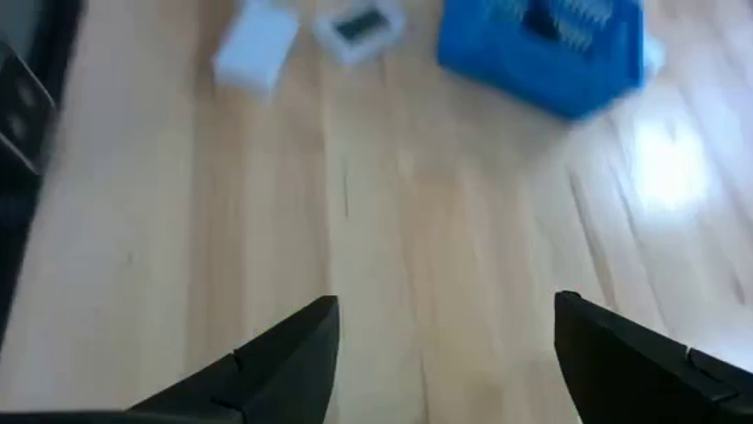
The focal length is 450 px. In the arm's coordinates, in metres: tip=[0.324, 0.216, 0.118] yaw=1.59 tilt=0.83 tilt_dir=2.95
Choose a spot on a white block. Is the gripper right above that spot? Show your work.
White block: at (254, 49)
Where the gripper would land: (376, 389)
Error right in the image: about -0.086 m
Error up in the image: about 0.194 m
Image right, in the arm's axes = (cos(yaw), sin(yaw)) = (cos(1.59), sin(1.59)) = (-0.019, 1.000)
Image up, in the arm's axes = (-sin(yaw), cos(yaw)) = (-1.000, -0.019)
Move = error right * image right + error up * image up = -0.086 * (-0.019, 1.000) + 0.194 * (-1.000, -0.019) = (-0.192, -0.090) m
Goal = tip + move = (0.324, 0.216) + (-0.192, -0.090) = (0.132, 0.126) m
Length of the move = sqrt((-0.192)^2 + (-0.090)^2) = 0.212 m
Lined up (within 0.02 m)? 0.212 >= 0.02, so no
